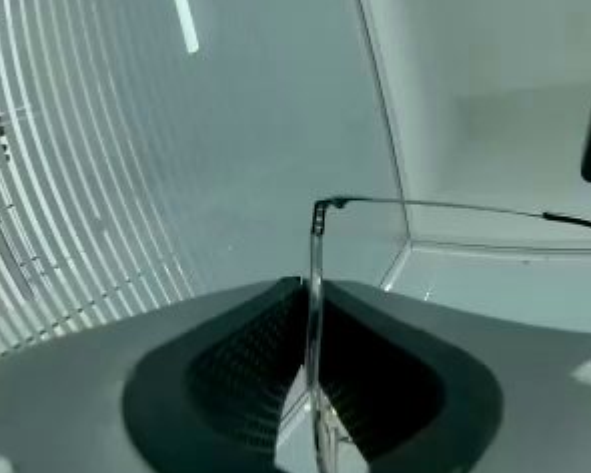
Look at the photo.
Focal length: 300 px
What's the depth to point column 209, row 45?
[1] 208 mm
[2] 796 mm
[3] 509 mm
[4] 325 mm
[3] 509 mm
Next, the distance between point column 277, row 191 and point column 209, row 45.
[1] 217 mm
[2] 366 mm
[2] 366 mm
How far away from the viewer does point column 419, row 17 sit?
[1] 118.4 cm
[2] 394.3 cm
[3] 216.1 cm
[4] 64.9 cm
[1] 118.4 cm
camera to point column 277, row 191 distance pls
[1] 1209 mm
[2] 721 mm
[2] 721 mm
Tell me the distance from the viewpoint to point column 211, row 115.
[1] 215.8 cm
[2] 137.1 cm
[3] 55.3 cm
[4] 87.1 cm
[3] 55.3 cm
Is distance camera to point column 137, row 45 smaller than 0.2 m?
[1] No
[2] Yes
[1] No
